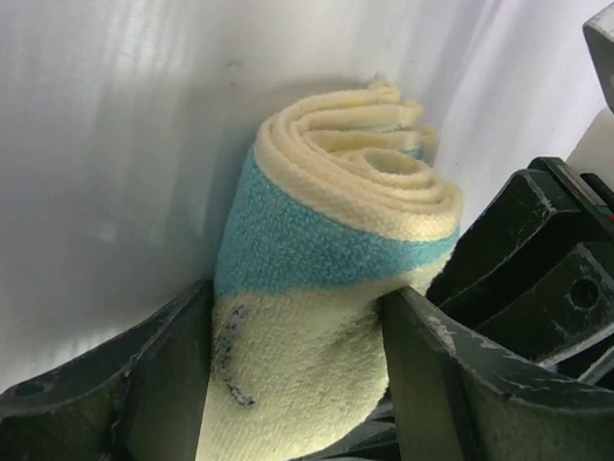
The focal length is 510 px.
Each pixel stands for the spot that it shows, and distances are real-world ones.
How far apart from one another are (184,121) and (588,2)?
30.1cm

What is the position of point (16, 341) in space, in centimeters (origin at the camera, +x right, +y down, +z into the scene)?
(-6.3, 2.4, 11.0)

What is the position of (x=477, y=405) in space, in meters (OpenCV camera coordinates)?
(0.024, 0.024, 0.070)

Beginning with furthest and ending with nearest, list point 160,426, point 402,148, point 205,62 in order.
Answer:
point 402,148 → point 205,62 → point 160,426

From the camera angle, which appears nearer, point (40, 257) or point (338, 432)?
point (40, 257)

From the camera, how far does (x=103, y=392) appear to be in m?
0.069

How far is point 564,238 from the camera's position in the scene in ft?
0.493

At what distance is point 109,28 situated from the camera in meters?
0.094

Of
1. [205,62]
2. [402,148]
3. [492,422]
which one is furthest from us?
[402,148]

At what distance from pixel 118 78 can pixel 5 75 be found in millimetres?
21

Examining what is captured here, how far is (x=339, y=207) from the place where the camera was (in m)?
0.116

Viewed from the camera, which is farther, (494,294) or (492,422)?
(494,294)

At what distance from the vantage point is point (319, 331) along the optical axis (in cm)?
13.0

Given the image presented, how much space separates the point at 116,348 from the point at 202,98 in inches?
2.35

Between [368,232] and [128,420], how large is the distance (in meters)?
0.066

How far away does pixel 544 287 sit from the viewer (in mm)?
140

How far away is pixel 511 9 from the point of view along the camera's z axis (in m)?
0.228

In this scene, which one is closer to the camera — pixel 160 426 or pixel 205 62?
pixel 160 426

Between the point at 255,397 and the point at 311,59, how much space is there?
0.309 feet

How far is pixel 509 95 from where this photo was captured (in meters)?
0.274

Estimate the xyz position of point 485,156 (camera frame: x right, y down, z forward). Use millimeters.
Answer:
(102, -42, 288)

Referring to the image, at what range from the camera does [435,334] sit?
0.098 m
